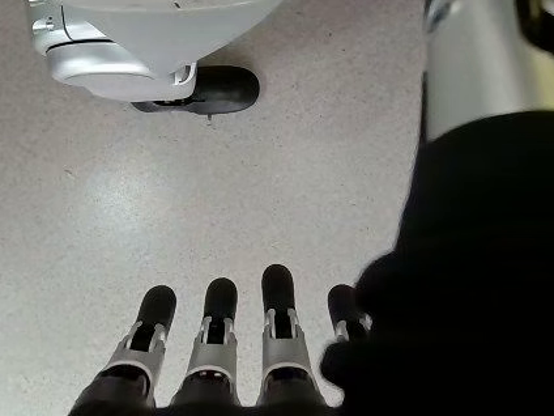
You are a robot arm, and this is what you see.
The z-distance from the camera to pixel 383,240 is 66.6 cm.
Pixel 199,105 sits 58.1 cm from the camera.
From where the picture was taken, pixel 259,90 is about 61.4 cm away.
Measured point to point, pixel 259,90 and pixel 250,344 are 40.6 cm apart.
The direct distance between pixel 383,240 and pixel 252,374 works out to 30.5 cm.
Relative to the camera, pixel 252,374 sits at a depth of 66.7 cm.
